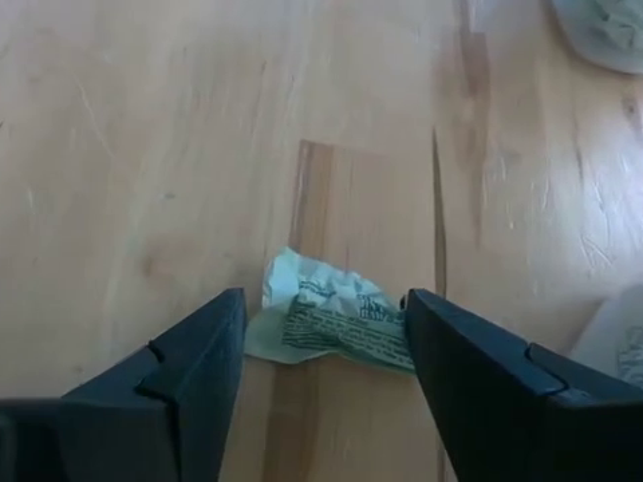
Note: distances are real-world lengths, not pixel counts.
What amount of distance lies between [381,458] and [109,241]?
8.6 centimetres

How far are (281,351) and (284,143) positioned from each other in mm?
61

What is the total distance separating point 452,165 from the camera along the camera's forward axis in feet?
0.47

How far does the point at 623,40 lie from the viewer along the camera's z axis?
6.50 inches

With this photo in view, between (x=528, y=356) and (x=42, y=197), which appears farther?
(x=42, y=197)

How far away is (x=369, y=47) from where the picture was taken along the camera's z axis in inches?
5.99

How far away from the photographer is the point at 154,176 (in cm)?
11.6

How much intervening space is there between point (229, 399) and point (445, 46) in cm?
14.2

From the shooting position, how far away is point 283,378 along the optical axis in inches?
4.22

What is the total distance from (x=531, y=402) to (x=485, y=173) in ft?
0.31

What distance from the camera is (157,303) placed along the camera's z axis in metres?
0.10

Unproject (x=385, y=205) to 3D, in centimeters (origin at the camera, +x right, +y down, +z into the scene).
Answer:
(1.9, -1.1, 13.2)

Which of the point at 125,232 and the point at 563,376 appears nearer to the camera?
the point at 563,376

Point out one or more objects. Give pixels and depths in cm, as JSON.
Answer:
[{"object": "wrapper", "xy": [399, 322], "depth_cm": 11.0}]

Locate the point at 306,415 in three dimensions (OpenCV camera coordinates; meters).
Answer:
(-0.004, 0.042, 0.106)

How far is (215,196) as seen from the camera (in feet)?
0.39

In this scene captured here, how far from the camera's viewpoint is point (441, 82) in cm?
15.5

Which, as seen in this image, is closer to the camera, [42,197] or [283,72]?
[42,197]
